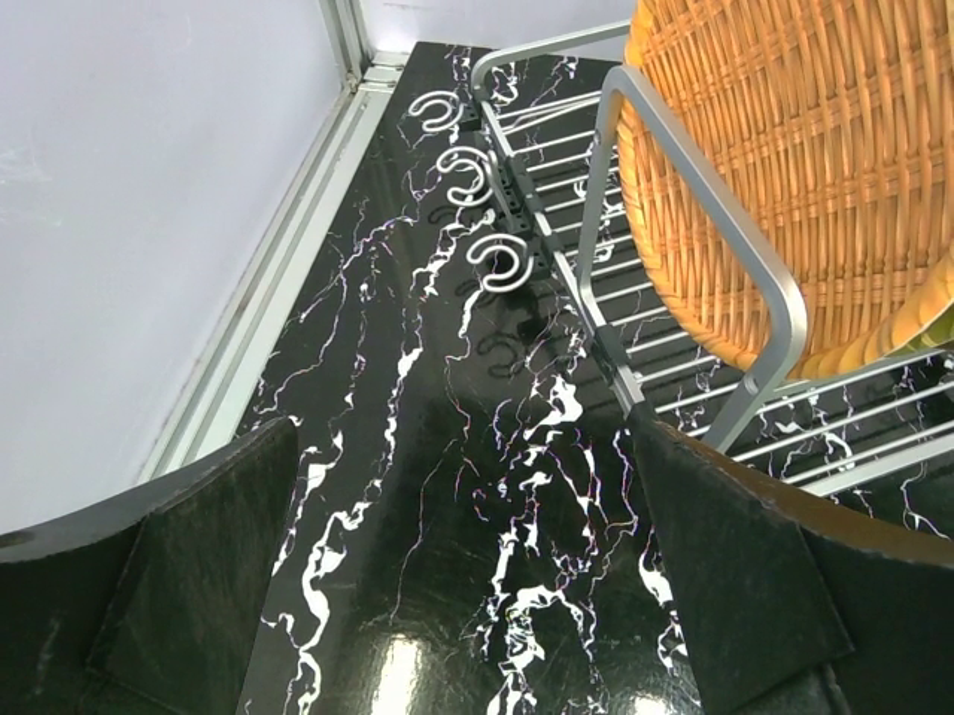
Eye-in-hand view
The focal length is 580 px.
(1) If a curtain were drawn across the photo starting from the right edge, would the orange woven plate near (x=816, y=103) be hidden before the centre is?
Solution: yes
(2) Scanning sideways across the image, starting from which edge, left or right, would the orange woven plate near (x=816, y=103) turn up later?
Solution: left
